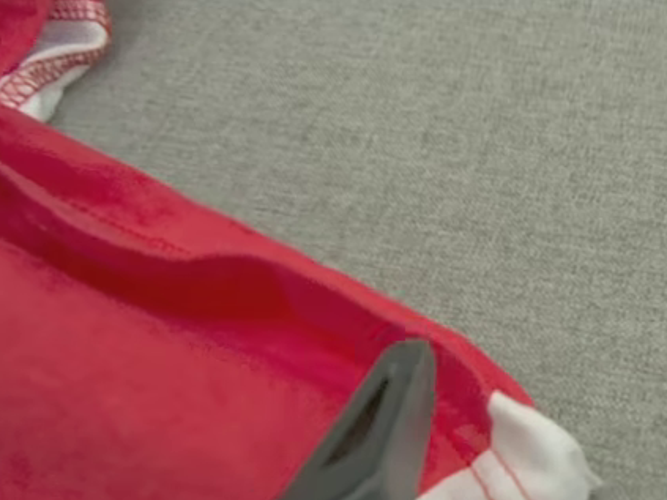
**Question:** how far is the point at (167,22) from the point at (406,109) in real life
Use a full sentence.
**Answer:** The point at (406,109) and the point at (167,22) are 79 millimetres apart.

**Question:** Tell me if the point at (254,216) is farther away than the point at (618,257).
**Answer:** Yep.

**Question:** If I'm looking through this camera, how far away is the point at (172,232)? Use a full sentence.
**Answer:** The camera sees the point at (172,232) at a depth of 141 millimetres.

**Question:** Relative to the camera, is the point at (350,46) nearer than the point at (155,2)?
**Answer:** Yep.

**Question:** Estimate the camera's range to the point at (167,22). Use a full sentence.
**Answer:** The estimated depth of the point at (167,22) from the camera is 231 millimetres.

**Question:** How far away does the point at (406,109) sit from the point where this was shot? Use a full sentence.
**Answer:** Judging by eye, the point at (406,109) is 187 millimetres from the camera.

